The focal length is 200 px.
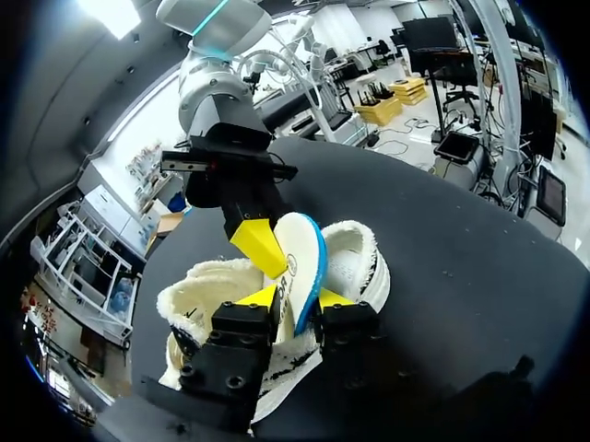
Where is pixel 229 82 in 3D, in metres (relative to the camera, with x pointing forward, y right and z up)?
(0.171, -0.076, 0.150)

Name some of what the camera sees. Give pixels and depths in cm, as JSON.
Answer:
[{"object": "insole", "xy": [300, 253], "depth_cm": 10.8}]

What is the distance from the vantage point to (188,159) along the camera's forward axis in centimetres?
12.5

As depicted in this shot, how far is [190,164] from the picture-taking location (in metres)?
0.126

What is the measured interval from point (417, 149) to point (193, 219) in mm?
1646

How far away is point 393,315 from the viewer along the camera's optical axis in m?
0.125

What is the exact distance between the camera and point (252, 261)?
0.125 m

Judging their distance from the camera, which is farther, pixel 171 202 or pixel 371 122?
pixel 171 202

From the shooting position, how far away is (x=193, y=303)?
0.105 meters

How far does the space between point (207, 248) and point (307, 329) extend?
30.9 cm

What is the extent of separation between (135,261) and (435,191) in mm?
4035

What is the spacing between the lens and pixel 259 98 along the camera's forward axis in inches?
137.77

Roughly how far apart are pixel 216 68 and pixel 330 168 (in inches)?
9.11

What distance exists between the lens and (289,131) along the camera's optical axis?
209.9 cm

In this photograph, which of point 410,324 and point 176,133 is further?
point 176,133

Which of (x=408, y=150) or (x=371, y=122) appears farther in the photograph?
(x=371, y=122)

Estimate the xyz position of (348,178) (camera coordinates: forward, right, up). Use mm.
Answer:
(268, 74, 54)

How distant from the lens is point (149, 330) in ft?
0.884
